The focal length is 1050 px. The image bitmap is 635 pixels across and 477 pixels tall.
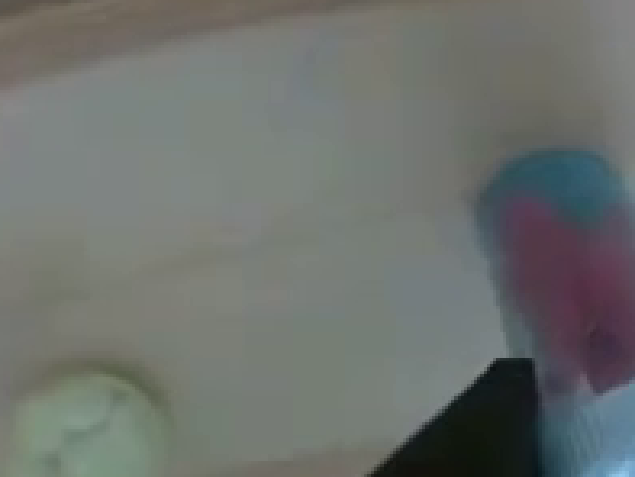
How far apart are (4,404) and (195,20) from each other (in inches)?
2.56

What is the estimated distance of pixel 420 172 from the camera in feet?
0.469

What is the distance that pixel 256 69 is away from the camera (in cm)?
13.7

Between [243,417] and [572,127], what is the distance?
6.6 cm

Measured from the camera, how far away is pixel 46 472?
0.161 meters

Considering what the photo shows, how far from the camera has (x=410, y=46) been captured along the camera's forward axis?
0.134 m

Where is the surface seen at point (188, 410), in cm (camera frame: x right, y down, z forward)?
(-1.8, 2.6, 16.4)

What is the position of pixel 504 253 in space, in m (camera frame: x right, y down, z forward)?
(0.024, 0.002, 0.130)

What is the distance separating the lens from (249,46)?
5.34 inches

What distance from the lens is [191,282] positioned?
152mm

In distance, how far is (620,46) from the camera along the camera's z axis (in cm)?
13.3

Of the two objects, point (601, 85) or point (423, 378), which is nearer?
point (601, 85)

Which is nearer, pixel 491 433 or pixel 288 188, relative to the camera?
pixel 491 433

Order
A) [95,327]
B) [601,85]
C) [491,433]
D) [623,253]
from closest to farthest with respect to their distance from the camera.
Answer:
[491,433] → [623,253] → [601,85] → [95,327]

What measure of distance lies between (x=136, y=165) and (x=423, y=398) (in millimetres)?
54

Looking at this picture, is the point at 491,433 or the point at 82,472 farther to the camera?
the point at 82,472

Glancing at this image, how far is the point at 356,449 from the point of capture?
0.546ft

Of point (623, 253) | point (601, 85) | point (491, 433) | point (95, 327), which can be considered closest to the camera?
point (491, 433)

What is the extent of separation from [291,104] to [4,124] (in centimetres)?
3.5

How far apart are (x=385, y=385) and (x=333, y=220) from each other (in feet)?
0.096

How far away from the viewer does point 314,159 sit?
14.3 centimetres

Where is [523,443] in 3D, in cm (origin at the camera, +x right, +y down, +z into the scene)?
(1.8, 1.7, 8.8)
